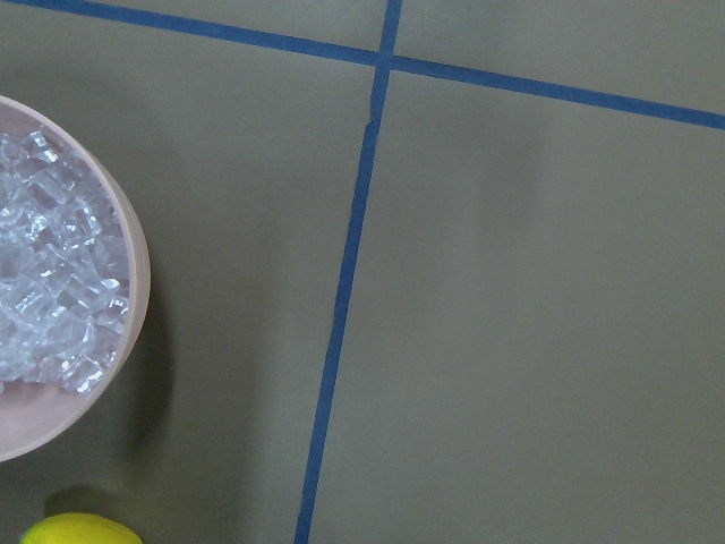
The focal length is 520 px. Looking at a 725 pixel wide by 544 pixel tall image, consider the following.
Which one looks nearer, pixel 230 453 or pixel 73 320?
pixel 73 320

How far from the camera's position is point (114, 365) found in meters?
0.284

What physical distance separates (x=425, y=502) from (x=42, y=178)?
33.3 cm

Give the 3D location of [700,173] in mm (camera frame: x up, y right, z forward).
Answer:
(69, 239, 372)

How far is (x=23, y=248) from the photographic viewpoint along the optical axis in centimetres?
31.1

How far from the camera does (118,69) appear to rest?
14.30 inches

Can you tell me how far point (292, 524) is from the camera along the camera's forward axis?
0.380 meters

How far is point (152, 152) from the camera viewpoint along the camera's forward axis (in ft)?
1.200

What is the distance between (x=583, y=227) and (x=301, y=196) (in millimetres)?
201

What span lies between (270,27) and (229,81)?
4.6 cm

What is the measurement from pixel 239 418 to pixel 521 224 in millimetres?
244

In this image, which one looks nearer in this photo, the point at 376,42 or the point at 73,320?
the point at 73,320

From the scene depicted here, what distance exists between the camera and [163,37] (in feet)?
1.190

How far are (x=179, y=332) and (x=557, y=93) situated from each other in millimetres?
316

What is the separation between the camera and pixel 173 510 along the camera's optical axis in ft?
1.241

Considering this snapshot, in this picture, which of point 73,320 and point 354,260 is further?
point 354,260

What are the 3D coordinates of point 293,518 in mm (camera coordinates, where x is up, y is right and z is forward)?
(-180, -51, 380)

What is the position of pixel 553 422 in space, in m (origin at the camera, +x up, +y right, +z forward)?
(-0.110, 0.137, 0.379)

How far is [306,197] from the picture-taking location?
36.9 centimetres

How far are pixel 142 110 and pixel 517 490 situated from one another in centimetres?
38.0

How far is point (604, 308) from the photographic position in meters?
0.376
